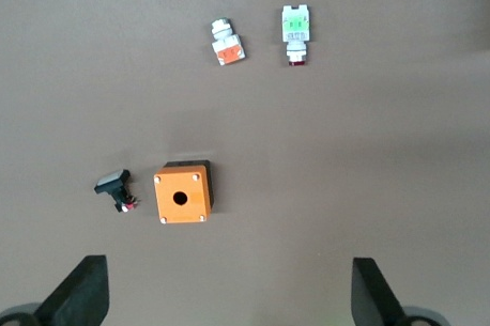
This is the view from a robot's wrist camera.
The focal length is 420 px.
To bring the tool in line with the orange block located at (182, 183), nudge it left.
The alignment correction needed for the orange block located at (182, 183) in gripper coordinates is 9.7 cm to the left and 6.1 cm down.
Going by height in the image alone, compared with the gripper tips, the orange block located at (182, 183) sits higher.
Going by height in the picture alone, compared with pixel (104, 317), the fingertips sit higher.
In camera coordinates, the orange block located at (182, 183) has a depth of 60.1 cm.
